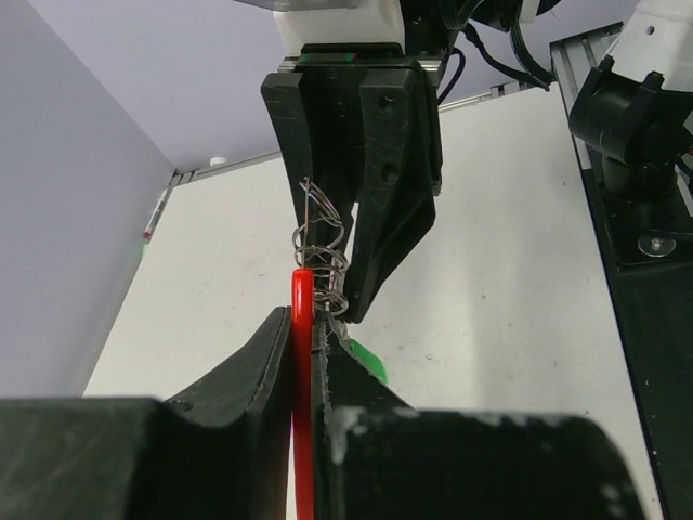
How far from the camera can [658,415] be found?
1.278 ft

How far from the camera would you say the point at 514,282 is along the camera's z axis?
1.681 feet

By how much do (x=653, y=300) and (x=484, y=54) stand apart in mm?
406

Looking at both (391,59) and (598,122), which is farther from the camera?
(598,122)

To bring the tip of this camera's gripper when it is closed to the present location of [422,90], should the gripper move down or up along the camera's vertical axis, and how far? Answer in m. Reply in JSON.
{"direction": "up", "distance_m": 0.094}

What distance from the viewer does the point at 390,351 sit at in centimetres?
52.1

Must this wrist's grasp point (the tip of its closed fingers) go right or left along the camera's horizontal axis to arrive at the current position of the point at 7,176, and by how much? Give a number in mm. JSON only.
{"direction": "left", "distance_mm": 485}

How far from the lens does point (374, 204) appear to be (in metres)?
0.23

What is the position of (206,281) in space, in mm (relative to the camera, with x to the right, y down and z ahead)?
(-219, 33, 720)

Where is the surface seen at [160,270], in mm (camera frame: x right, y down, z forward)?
(-320, 18, 789)

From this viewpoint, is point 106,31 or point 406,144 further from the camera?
point 106,31

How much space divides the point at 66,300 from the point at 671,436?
0.79 metres

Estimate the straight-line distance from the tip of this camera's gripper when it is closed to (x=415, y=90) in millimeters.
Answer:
114

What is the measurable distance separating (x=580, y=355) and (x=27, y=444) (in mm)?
480

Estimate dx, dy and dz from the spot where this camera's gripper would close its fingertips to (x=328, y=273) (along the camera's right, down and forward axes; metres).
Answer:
(0.004, -0.012, 0.079)

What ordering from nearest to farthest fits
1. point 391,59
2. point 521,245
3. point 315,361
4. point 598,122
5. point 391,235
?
point 315,361, point 391,59, point 391,235, point 598,122, point 521,245

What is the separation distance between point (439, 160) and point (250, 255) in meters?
0.50

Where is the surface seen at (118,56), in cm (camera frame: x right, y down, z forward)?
(-39.9, -35.5, 79.8)

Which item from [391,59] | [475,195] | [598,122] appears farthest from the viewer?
[475,195]

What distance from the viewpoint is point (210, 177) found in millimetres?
925

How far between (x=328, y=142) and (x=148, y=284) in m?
0.64

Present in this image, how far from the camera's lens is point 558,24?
2.254 ft

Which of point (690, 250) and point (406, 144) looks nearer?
point (406, 144)

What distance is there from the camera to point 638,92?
15.80 inches

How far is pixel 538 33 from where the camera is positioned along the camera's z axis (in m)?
0.70

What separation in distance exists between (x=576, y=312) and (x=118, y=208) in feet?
2.52

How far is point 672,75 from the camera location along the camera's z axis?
387mm
